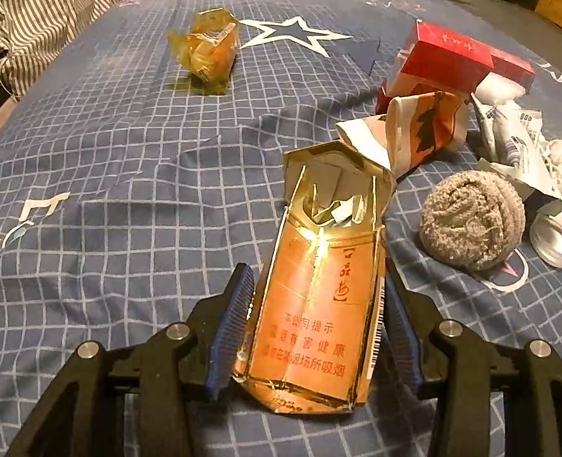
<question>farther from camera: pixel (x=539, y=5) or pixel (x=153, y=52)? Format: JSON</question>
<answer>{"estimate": "pixel (x=539, y=5)"}</answer>
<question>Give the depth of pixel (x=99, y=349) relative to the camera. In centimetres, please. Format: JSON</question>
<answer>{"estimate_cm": 7.0}</answer>
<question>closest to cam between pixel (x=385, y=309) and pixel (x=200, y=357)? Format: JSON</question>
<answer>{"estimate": "pixel (x=200, y=357)"}</answer>
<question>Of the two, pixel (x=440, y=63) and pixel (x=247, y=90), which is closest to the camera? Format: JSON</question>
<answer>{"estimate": "pixel (x=440, y=63)"}</answer>
